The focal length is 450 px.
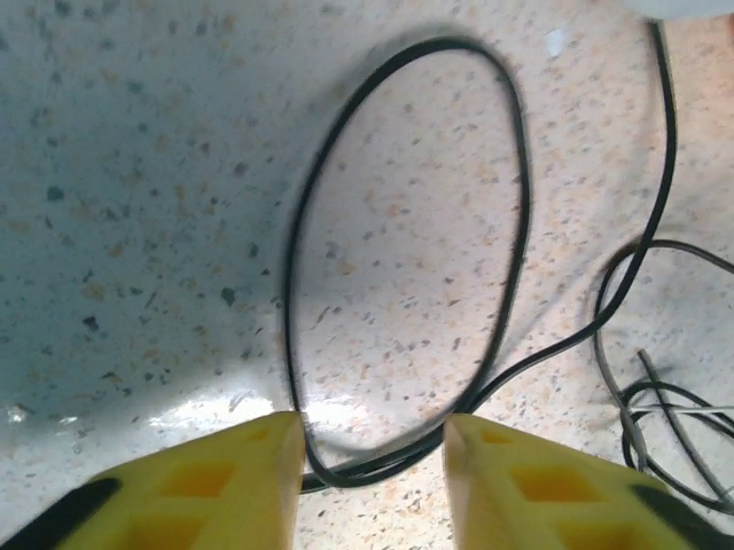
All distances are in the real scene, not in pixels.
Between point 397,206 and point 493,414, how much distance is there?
87 millimetres

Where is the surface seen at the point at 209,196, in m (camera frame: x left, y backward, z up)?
(0.034, -0.095, 0.017)

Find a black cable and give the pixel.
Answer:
[525,206]

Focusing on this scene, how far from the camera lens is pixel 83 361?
9.1 cm

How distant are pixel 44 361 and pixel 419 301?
0.295ft

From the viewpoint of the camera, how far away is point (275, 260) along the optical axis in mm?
106

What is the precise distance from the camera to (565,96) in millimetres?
136

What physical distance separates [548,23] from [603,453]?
179mm

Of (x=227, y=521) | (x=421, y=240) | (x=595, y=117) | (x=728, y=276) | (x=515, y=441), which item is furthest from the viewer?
(x=728, y=276)

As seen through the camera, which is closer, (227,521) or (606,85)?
(227,521)

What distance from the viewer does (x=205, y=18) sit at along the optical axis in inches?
3.40

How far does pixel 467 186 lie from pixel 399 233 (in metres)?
0.025

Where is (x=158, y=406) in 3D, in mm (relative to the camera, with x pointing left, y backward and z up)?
(47, -101, -30)

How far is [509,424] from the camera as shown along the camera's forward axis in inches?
6.43

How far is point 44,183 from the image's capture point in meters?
0.081

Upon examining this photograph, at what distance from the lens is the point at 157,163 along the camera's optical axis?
0.291 feet

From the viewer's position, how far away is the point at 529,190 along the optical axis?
0.138 m

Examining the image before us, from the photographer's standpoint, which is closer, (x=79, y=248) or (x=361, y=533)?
(x=79, y=248)
